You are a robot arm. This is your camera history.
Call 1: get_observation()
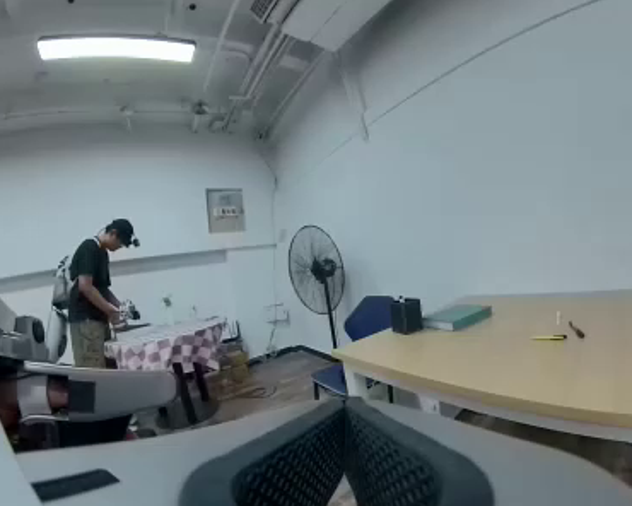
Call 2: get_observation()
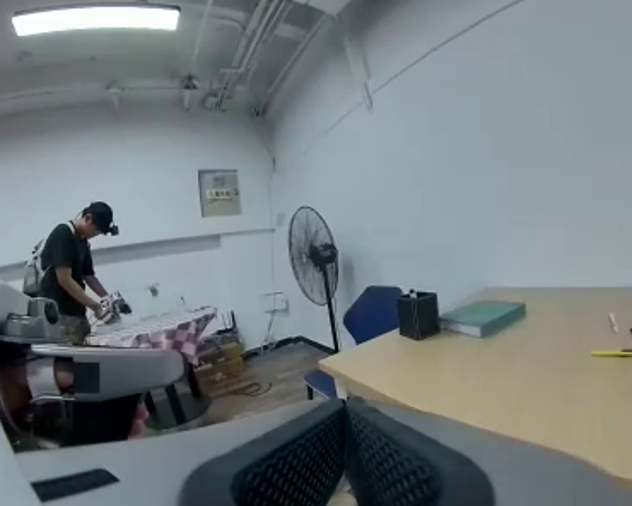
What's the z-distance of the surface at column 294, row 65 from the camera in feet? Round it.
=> I'd estimate 8 feet.
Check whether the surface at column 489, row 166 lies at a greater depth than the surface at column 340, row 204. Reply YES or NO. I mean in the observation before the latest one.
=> NO
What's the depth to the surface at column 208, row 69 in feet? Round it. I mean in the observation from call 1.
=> About 7 feet from the camera.
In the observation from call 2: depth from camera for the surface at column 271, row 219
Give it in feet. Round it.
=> It's about 10 feet away.
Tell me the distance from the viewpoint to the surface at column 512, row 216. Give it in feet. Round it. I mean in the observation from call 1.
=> 4 feet from the camera.
